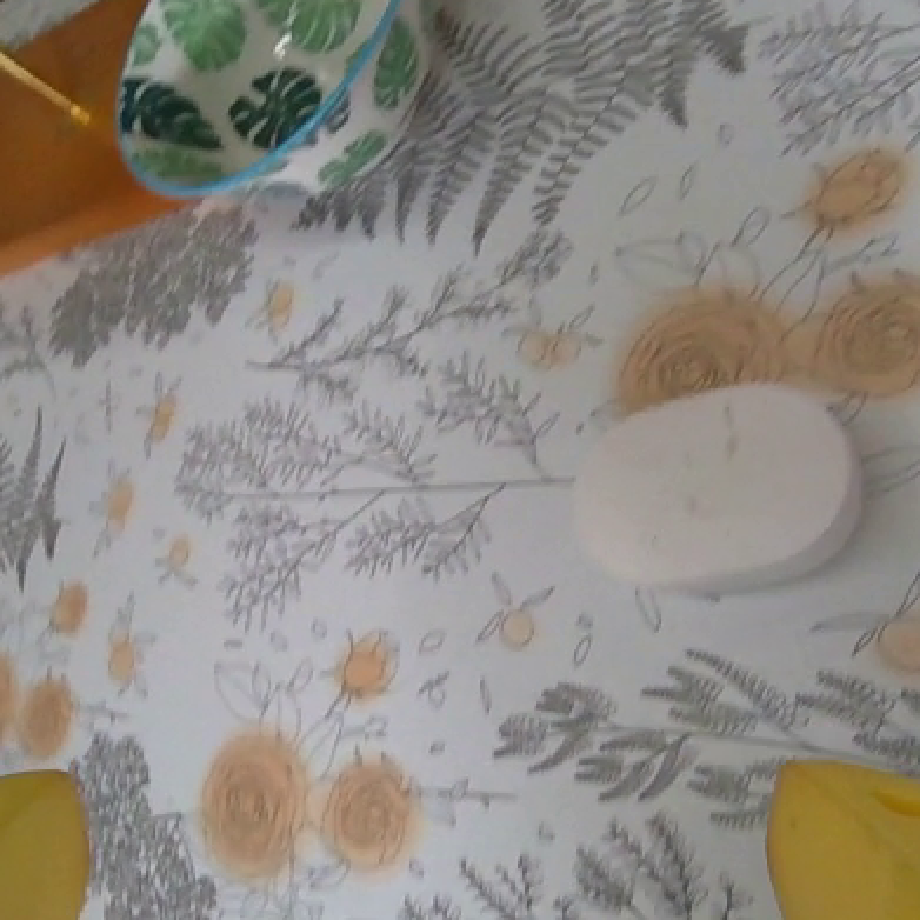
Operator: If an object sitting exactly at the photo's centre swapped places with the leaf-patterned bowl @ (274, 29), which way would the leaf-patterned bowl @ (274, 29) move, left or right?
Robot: right
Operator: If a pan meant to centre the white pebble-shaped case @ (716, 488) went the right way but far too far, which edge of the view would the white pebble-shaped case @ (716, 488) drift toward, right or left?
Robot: left
